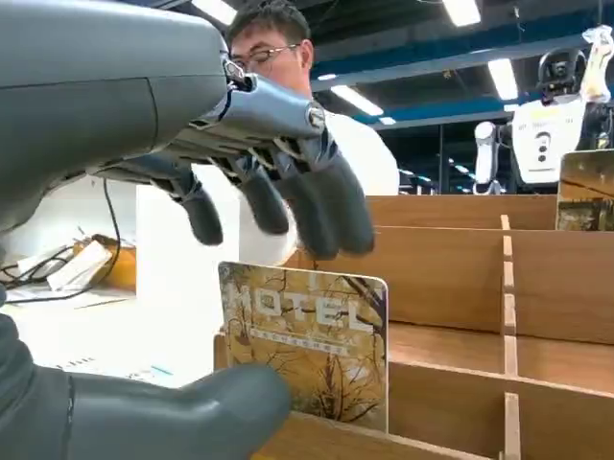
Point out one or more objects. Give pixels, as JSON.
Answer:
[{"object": "card", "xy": [306, 339]}]

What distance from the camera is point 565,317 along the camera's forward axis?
0.184m

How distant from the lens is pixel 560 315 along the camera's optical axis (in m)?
0.184

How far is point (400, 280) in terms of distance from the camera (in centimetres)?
21.3

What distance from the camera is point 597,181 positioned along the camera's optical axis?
17.7 centimetres

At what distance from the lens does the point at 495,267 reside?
193mm

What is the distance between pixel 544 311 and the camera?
187 mm

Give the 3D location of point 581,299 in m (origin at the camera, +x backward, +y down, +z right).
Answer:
(-0.180, 0.030, 0.118)

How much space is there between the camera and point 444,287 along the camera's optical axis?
0.204m

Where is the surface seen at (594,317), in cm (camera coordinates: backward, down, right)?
(-17.9, 3.7, 12.2)

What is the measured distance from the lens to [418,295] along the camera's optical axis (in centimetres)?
21.0
